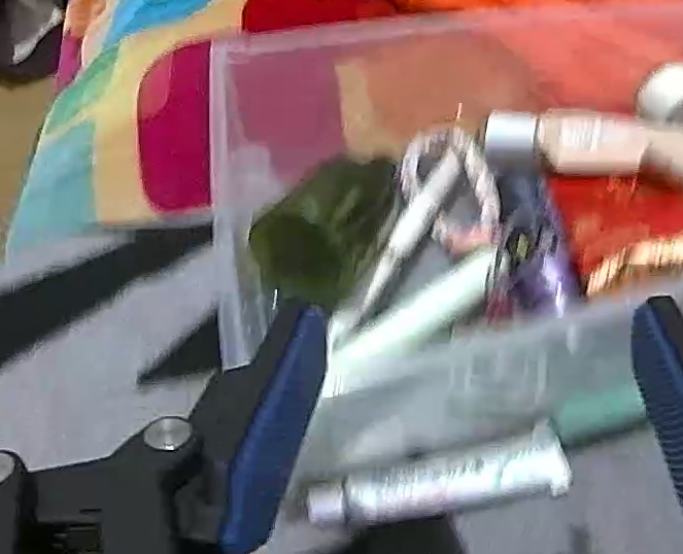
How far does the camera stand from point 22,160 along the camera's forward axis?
69.1 centimetres

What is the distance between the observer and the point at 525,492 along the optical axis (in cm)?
20.1

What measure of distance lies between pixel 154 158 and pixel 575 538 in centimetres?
34.5

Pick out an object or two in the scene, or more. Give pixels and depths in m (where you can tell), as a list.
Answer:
- silver tube (441,484): 0.196 m
- clear box (275,143)

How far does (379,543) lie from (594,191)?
0.567 feet

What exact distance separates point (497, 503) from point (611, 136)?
0.174 m

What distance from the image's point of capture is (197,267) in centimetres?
27.0

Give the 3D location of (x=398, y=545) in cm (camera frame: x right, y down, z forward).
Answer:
(1.4, 8.9, 19.6)

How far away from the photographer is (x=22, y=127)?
0.725 metres

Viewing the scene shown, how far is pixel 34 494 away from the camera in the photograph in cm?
8.0

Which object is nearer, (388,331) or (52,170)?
(388,331)

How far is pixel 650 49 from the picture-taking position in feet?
0.910

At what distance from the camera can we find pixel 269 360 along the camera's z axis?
10.6cm

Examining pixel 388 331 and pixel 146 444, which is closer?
pixel 146 444

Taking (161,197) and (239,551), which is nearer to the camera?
(239,551)

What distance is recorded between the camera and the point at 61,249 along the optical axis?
28.3 centimetres

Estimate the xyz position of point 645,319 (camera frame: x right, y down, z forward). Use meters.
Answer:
(0.054, 0.009, 0.106)

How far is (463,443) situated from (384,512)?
0.039 metres
